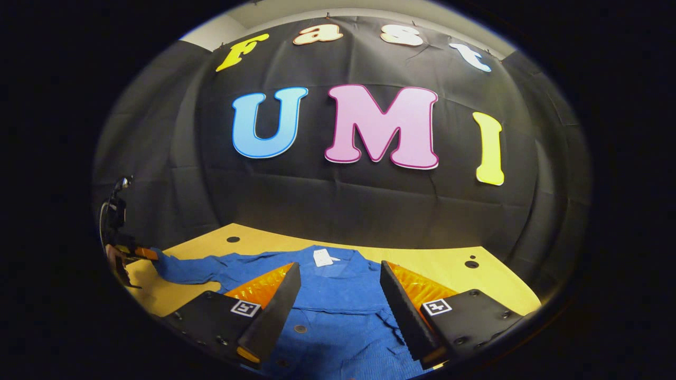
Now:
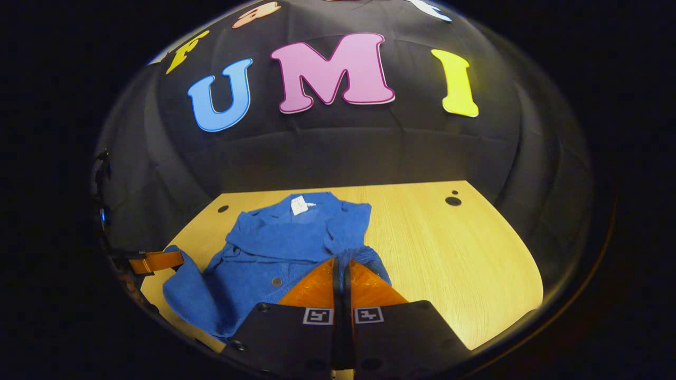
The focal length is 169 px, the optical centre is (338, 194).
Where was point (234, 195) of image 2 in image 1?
[248, 229]
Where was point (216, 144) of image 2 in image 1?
[245, 171]
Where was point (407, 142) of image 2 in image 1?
[439, 209]
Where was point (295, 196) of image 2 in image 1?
[318, 248]
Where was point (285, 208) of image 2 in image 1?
[307, 258]
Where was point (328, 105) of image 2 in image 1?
[374, 163]
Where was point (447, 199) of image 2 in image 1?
[466, 263]
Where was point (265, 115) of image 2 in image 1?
[307, 156]
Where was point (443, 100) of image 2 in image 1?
[477, 169]
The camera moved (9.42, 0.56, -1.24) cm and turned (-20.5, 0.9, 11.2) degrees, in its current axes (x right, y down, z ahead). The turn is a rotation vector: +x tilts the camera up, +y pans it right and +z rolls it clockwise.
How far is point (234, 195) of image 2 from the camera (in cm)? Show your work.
Match in image 1: (248, 229)
Lens distortion: too large to triangulate
Estimated depth ≈ 68.3 cm
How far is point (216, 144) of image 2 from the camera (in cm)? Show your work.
Match in image 1: (245, 171)
Lens distortion: too large to triangulate
Estimated depth ≈ 52.6 cm
